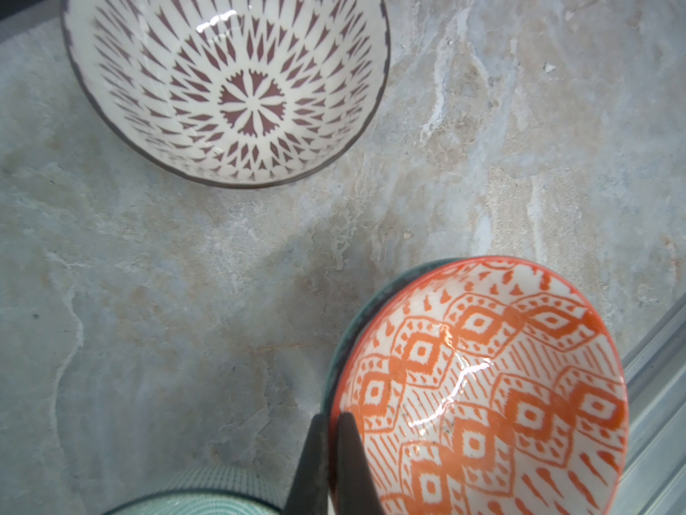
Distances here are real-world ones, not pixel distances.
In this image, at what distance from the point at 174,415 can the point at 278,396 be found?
0.171ft

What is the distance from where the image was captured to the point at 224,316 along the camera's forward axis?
0.150m

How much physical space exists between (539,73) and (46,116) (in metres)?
0.295

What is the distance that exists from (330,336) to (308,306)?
0.020m

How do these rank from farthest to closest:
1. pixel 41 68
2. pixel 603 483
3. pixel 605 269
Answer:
pixel 605 269
pixel 41 68
pixel 603 483

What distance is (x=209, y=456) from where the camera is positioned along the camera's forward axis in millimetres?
144

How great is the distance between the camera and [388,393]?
14.2 cm

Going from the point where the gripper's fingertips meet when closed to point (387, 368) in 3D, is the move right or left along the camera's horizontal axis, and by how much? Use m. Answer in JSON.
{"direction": "right", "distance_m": 0.026}

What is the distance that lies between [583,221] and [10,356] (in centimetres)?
33.8

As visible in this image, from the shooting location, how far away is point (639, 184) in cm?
21.9

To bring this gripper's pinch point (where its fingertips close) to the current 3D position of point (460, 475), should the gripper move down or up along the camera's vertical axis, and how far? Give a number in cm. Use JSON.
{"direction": "down", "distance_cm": 4.4}

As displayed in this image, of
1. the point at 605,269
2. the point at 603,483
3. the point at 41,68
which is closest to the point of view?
the point at 603,483

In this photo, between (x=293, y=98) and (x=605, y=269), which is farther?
(x=605, y=269)

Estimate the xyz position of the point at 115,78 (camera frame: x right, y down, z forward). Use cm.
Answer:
(-8.6, -6.3, 10.6)

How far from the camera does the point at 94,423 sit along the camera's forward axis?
0.134m

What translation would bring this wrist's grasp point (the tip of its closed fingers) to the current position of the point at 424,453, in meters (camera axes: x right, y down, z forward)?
(0.044, 0.036, 0.047)

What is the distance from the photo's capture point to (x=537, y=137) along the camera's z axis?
0.664 feet

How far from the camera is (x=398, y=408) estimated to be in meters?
0.143

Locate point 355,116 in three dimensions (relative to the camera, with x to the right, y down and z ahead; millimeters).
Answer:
(5, -56, 123)

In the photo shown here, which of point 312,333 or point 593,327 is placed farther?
point 312,333

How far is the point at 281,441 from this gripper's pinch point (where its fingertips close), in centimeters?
7.7

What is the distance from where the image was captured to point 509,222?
19.3 cm

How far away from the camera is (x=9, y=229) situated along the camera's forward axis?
132mm

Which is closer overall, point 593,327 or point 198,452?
point 593,327

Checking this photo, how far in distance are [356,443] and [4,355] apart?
171mm

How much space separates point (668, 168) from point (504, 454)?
23.9 cm

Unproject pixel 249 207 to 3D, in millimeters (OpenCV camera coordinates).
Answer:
(-52, -26, 157)
